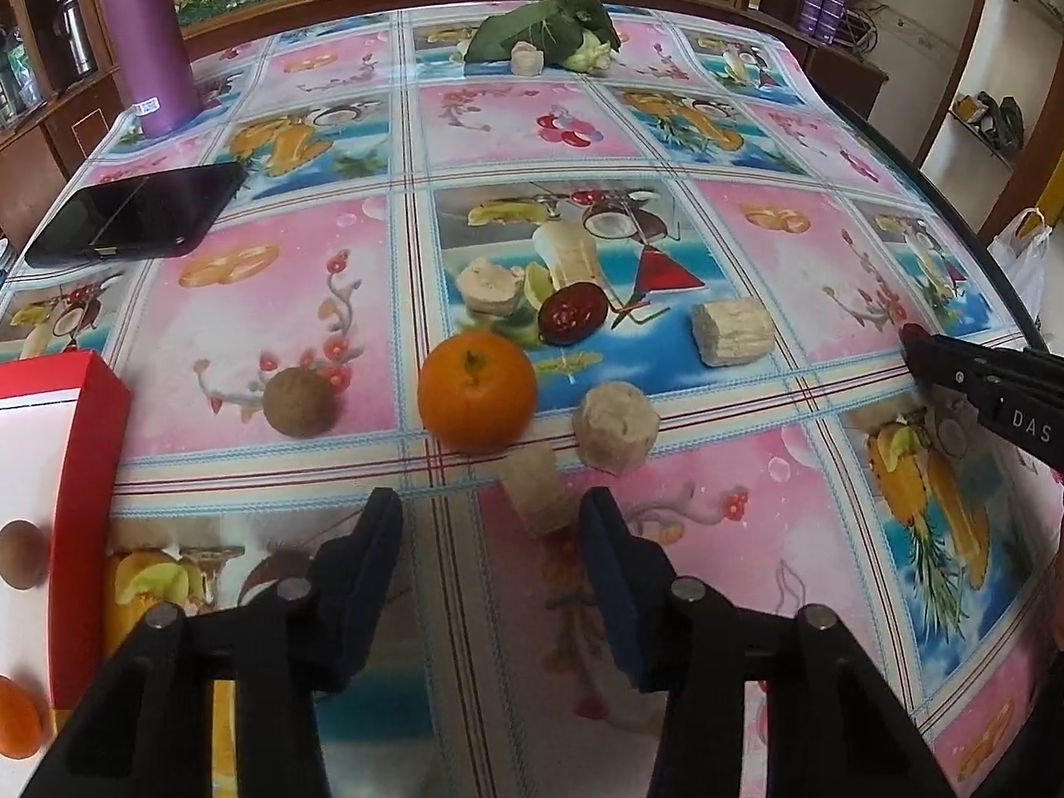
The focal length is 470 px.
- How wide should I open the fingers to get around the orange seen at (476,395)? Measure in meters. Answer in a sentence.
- To grasp the orange seen at (476,395), the gripper must open about 0.033 m.
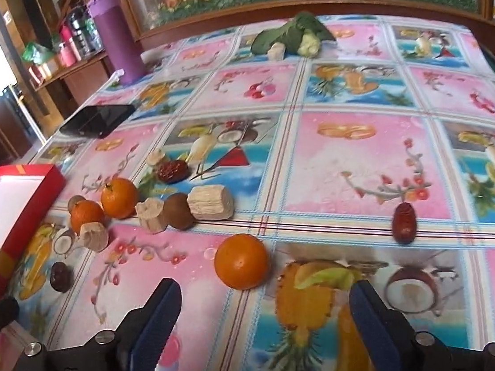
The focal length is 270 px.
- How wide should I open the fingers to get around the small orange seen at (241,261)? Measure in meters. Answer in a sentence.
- To grasp the small orange seen at (241,261), the gripper must open about 0.031 m.
